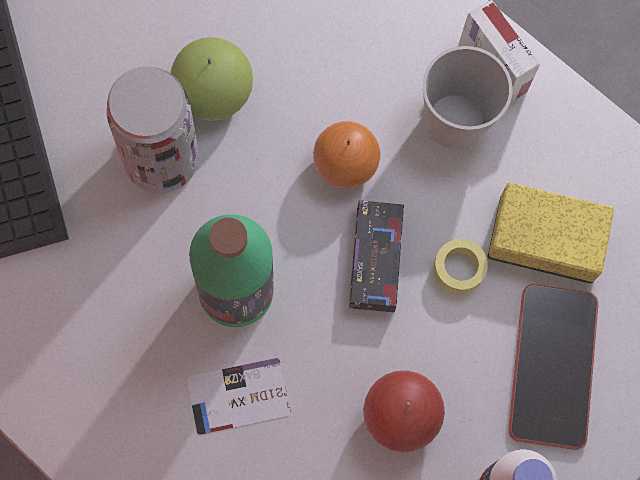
Query: Could you tell me how far apart the bottle at x=233, y=269 and the jar at x=153, y=129 really are? Tell me briefly.
Result: Roughly 14.1 centimetres.
Query: If I'm looking through this camera, how far away is the sponge at x=551, y=233? Tell me briefly.
Result: It's 116.5 centimetres away.
Query: Guess how far the box at x=501, y=44 is from the lens. Tell me briefly.
Result: I'd say 118.5 centimetres.
Query: Length of the straight line joining the box at x=501, y=44 and the sponge at x=551, y=233? Tell me briefly.
Result: That's roughly 18.2 centimetres.
Query: Range to the jar at x=153, y=129? Tell me briefly.
Result: That's 107.1 centimetres.
Query: What's the as-the-crow-flies distance from point x=9, y=311 to point x=402, y=402? Tell me briefly.
Result: About 37.1 centimetres, straight-line.
Query: Give me the range from the camera to the bottle at x=233, y=269. Tell me briefly.
Result: Close to 103.3 centimetres.
Query: What distance separates point x=402, y=402 from the camera? Tell me briefly.
Result: Point x=402, y=402 sits about 108.9 centimetres away.
